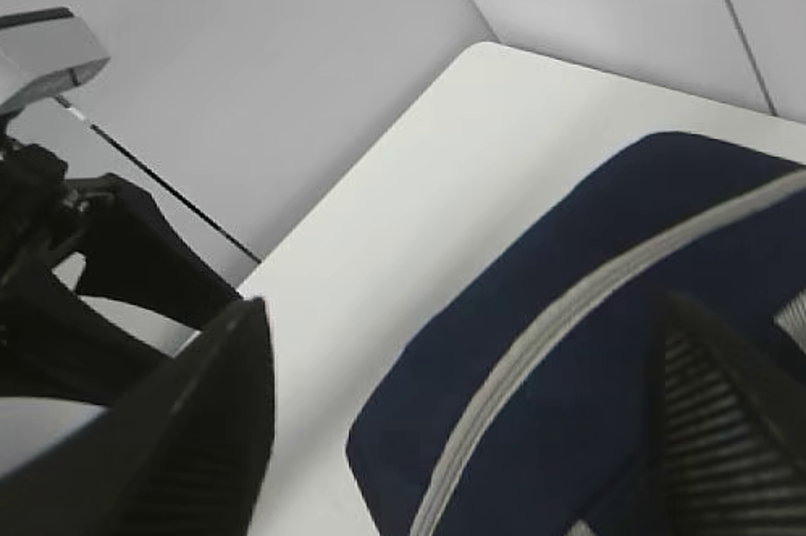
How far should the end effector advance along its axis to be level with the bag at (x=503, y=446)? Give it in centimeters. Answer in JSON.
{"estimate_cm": 12}
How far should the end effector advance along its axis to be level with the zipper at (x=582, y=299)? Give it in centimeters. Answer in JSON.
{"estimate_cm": 16}
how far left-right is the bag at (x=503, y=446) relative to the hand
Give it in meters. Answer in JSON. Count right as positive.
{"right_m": 0.02}
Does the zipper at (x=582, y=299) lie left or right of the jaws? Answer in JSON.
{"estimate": "right"}
